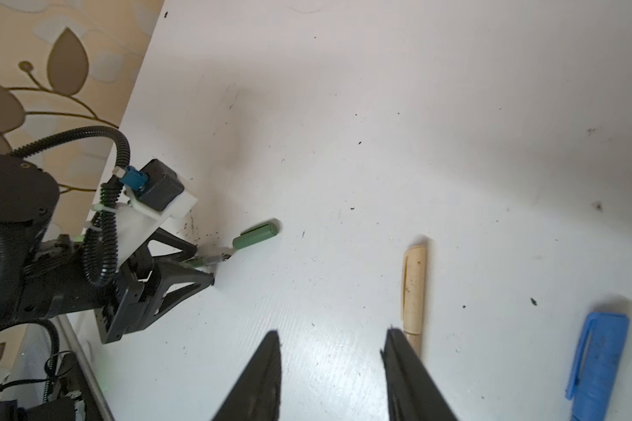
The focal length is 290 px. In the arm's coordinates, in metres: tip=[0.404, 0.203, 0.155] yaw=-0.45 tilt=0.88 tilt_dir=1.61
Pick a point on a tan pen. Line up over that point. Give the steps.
Tan pen: pixel (414, 284)
Spot straight below the gripper: (424, 304)
Error right in the image: about -0.004 m
Error up in the image: about 0.013 m
Image right, in the arm's axes = (cos(yaw), sin(yaw)) = (cos(-0.45), sin(-0.45)) = (0.900, -0.435)
Image up, in the arm's axes = (-sin(yaw), cos(yaw)) = (0.435, 0.900)
Move = error right * image right + error up * image up = -0.004 * (0.900, -0.435) + 0.013 * (0.435, 0.900) = (0.002, 0.013) m
Goal = tip + move = (0.404, 0.203) + (0.002, 0.013) = (0.406, 0.216) m
Length of the move = sqrt(0.002^2 + 0.013^2) = 0.013 m
Lined up already (within 0.02 m)? 0.013 < 0.02, so yes
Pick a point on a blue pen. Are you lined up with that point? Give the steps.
Blue pen: pixel (597, 373)
Spot straight below the gripper: (424, 304)
Error right in the image: about 0.090 m
Error up in the image: about -0.029 m
Image right, in the arm's axes = (cos(yaw), sin(yaw)) = (cos(-0.45), sin(-0.45)) = (0.900, -0.435)
Image up, in the arm's axes = (-sin(yaw), cos(yaw)) = (0.435, 0.900)
Move = error right * image right + error up * image up = 0.090 * (0.900, -0.435) + (-0.029) * (0.435, 0.900) = (0.068, -0.065) m
Goal = tip + move = (0.404, 0.203) + (0.068, -0.065) = (0.472, 0.138) m
Length of the move = sqrt(0.068^2 + (-0.065)^2) = 0.094 m
Lined up (within 0.02 m)? 0.094 >= 0.02, so no
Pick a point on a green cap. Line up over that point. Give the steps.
Green cap: pixel (257, 233)
Spot straight below the gripper: (424, 304)
Error right in the image: about -0.166 m
Error up in the image: about 0.058 m
Image right, in the arm's axes = (cos(yaw), sin(yaw)) = (cos(-0.45), sin(-0.45)) = (0.900, -0.435)
Image up, in the arm's axes = (-sin(yaw), cos(yaw)) = (0.435, 0.900)
Move = error right * image right + error up * image up = -0.166 * (0.900, -0.435) + 0.058 * (0.435, 0.900) = (-0.124, 0.124) m
Goal = tip + move = (0.404, 0.203) + (-0.124, 0.124) = (0.280, 0.327) m
Length of the move = sqrt((-0.124)^2 + 0.124^2) = 0.175 m
Lined up already (within 0.02 m)? 0.175 >= 0.02, so no
